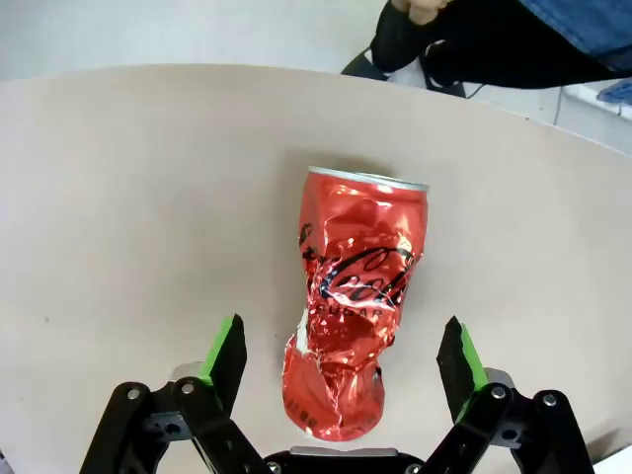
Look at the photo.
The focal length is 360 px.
From the lens, the crumpled red can seen at column 355, row 295 is about 13.9 cm away.
Comparing the spot at pixel column 179, row 359 with the table seen at column 118, row 197, the object at greater depth is the spot at pixel column 179, row 359.
The distance from the camera to the spot at pixel column 477, row 432 is 7.9 cm.
